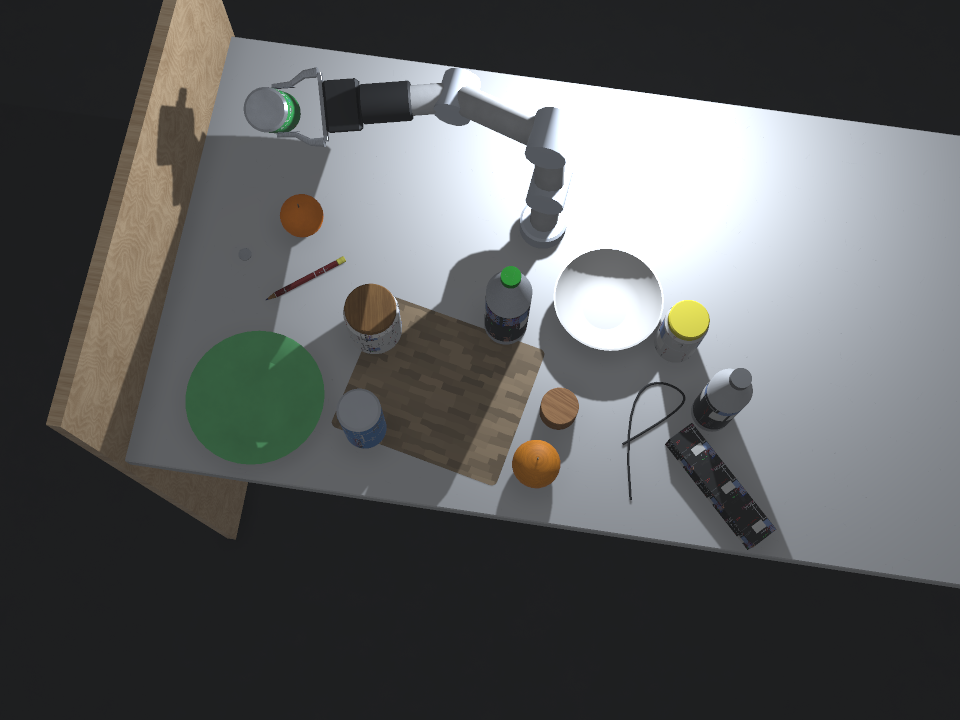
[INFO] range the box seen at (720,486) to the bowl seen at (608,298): 0.4m
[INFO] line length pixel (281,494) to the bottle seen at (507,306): 1.1m
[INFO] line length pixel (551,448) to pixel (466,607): 0.9m
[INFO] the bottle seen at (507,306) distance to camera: 1.6m
